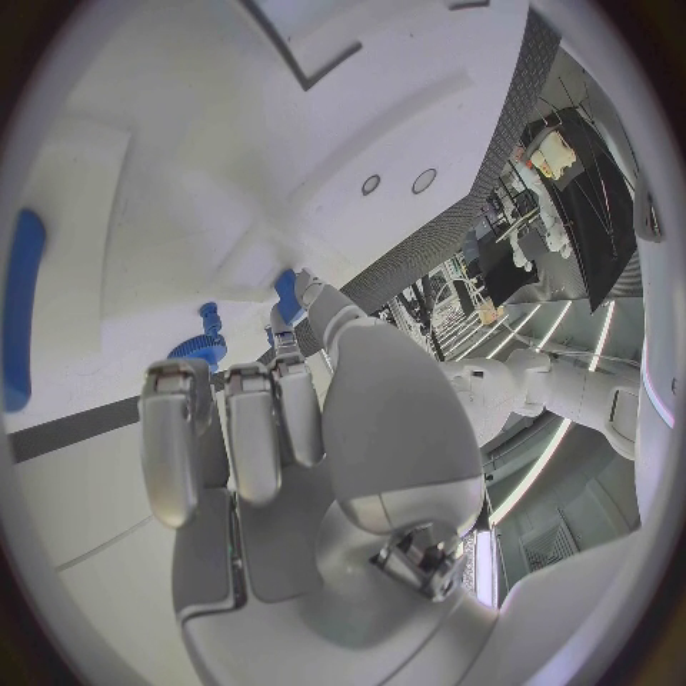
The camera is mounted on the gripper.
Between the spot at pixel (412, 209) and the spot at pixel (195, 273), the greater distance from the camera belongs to the spot at pixel (412, 209).
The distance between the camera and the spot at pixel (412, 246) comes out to 27 cm.
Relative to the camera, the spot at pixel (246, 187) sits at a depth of 7 cm.
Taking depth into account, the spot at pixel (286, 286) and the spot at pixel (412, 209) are 12 cm apart.
